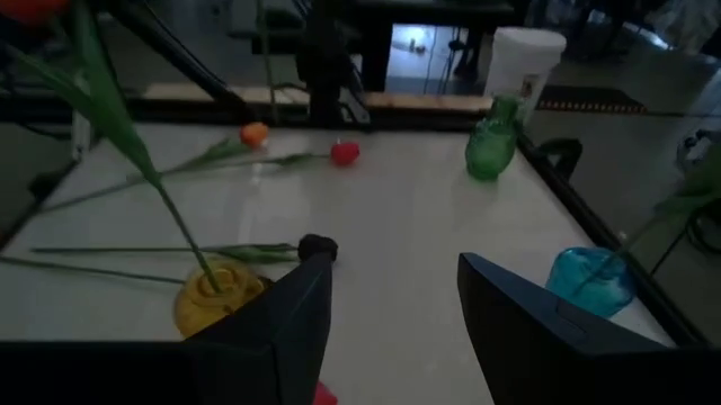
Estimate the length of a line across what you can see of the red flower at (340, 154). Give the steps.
Physical size ≈ 4.4 cm
Opposite edges: (330, 154), (358, 154)
Apparent size = 358 - 330 = 28 px
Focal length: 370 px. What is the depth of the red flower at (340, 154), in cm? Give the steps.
Distance from the camera = focal length · physical size / apparent size = 370 · 4.4 / 28 = 58.1 cm
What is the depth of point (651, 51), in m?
4.43
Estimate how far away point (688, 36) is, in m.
4.22
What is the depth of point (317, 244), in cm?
41.2
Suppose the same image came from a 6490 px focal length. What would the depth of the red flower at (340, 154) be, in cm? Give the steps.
Distance from the camera = focal length · physical size / apparent size = 6490 · 4.4 / 28 = 1019.9 cm
